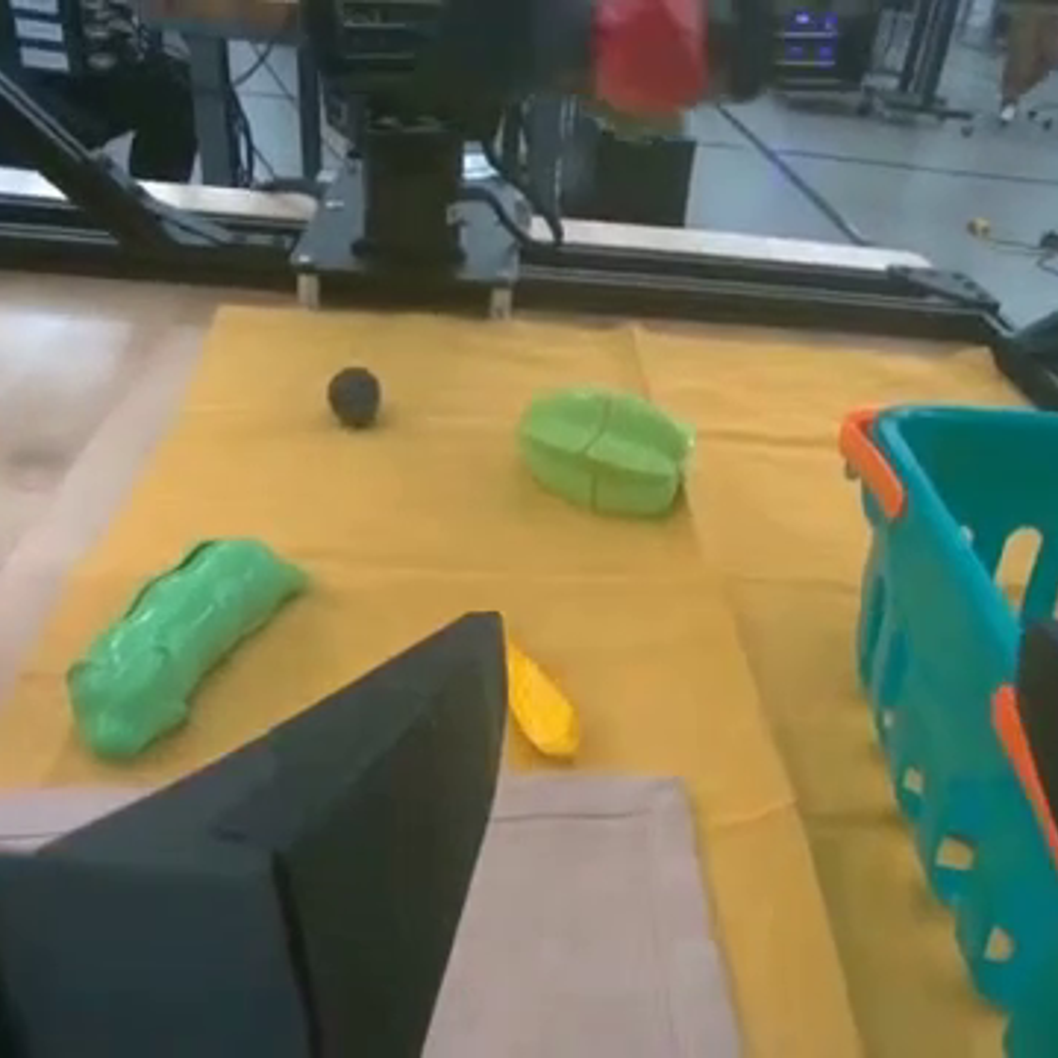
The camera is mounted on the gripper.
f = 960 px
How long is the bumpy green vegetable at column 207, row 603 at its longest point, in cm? 7.9 cm
